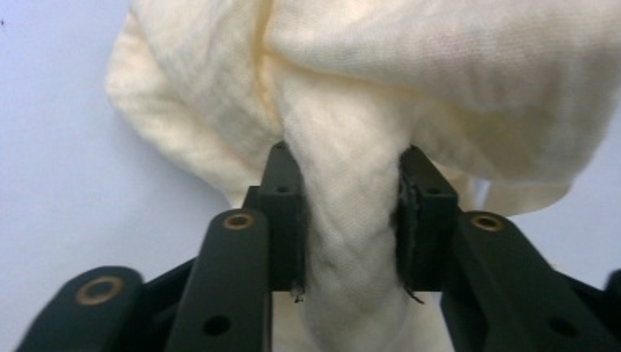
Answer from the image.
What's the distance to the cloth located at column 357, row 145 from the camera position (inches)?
~3.7 in

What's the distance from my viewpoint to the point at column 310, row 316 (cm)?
~9.6 cm

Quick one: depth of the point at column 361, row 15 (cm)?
~9.2 cm

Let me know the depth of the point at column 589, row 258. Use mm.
~144 mm

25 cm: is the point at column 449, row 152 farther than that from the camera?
no

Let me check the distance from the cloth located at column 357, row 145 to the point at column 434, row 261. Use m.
~0.034 m

